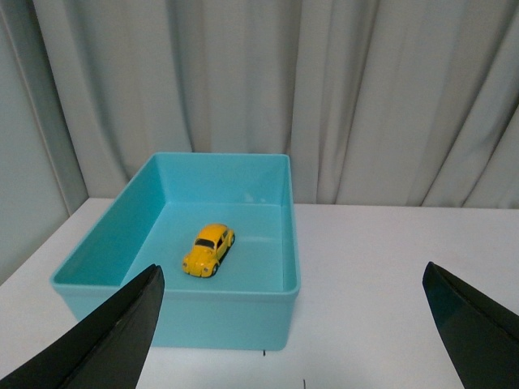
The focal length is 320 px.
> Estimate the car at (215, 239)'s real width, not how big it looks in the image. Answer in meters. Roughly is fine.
0.05 meters
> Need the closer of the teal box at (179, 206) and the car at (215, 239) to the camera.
The car
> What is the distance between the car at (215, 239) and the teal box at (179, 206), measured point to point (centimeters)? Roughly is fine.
18 centimeters
